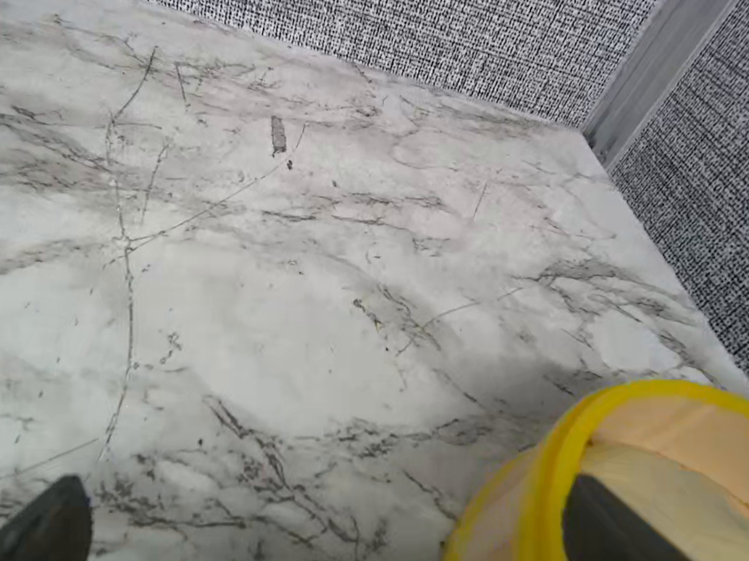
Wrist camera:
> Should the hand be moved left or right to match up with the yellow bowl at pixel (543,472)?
right
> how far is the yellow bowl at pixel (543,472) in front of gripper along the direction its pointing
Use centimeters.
2.6cm
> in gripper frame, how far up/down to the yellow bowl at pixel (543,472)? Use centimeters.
down: 2.4cm
